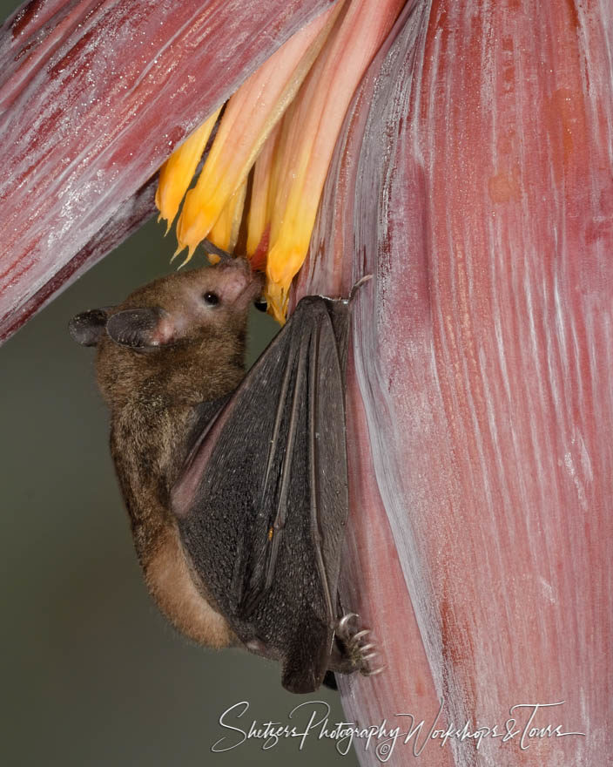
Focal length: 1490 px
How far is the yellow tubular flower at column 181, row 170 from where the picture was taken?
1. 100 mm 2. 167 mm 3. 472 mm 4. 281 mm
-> 4.
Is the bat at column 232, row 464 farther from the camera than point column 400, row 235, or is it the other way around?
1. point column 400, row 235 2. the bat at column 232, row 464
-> 2.
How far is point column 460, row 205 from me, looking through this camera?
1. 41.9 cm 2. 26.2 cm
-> 2.
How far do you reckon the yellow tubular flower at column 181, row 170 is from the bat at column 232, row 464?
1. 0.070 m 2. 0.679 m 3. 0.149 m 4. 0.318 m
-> 1.
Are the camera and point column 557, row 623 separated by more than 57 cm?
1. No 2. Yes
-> 1.
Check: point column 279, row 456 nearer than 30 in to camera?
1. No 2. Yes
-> 2.
